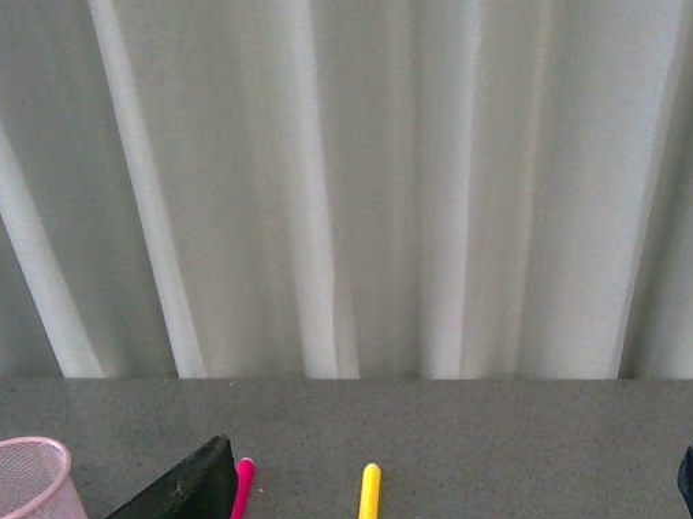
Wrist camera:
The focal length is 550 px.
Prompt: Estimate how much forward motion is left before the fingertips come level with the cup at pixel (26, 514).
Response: The cup at pixel (26, 514): 15.8 cm.

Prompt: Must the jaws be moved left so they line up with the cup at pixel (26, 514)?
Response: yes

